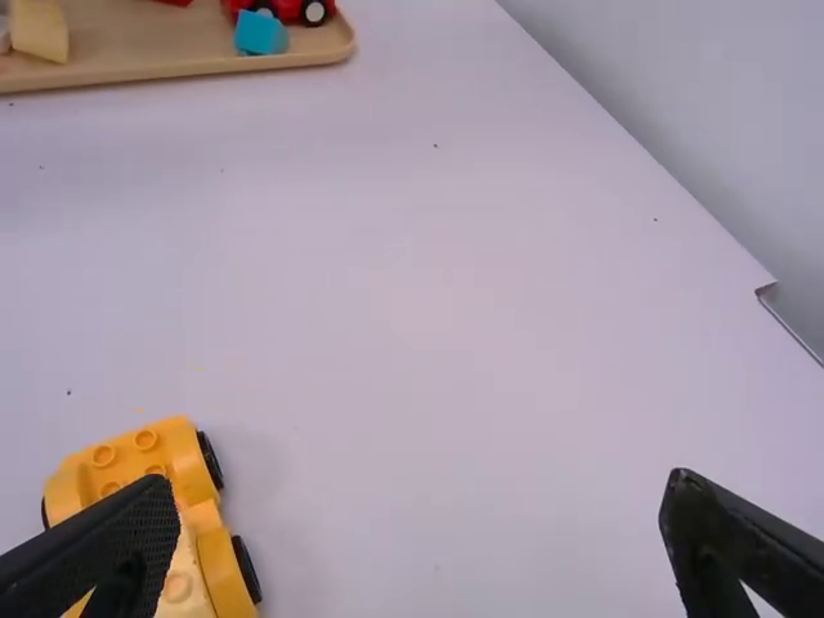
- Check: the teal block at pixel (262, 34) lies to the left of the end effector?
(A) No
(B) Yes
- (B) Yes
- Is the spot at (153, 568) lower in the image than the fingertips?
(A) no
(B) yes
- (B) yes
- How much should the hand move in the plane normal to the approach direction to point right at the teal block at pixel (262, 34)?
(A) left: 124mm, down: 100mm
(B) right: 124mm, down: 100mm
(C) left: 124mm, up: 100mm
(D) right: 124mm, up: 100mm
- (C) left: 124mm, up: 100mm
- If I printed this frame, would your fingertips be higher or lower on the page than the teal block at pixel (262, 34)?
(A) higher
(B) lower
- (B) lower
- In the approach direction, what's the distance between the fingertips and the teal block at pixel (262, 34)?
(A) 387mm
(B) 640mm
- (A) 387mm
